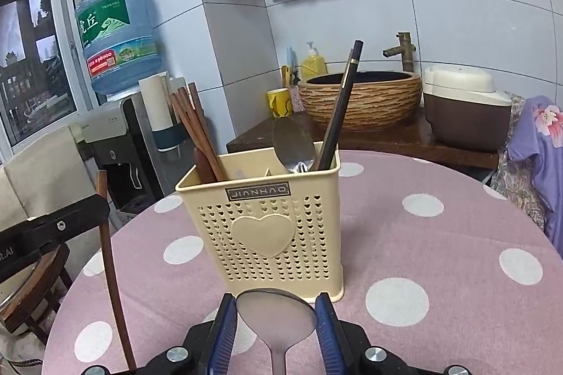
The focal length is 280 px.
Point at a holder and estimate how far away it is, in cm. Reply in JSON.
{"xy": [275, 236], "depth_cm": 24.9}
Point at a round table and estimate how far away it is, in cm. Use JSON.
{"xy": [458, 324], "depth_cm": 23.0}
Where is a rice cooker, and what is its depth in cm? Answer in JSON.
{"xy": [465, 113], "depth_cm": 47.2}
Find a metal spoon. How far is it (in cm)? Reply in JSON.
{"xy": [277, 314], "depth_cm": 11.9}
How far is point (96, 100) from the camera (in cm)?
87.9
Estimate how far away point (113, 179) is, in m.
0.921
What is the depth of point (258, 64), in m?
0.944
